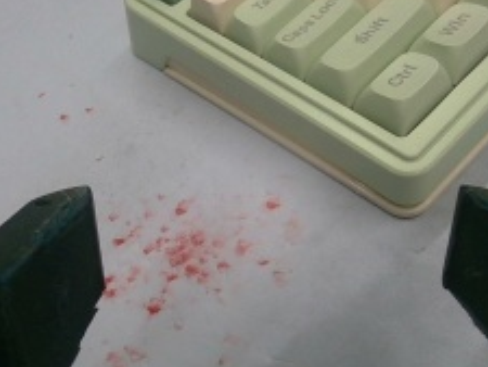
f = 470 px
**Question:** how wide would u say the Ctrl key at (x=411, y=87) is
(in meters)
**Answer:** I'd say 0.023 m.

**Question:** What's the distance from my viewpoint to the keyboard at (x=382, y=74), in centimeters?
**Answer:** Depth: 13.2 cm.

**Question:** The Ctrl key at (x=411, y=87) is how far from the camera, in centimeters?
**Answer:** That's 12.6 cm.

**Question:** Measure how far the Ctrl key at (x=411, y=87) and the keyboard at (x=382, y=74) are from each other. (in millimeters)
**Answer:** Best guess: 10 mm.

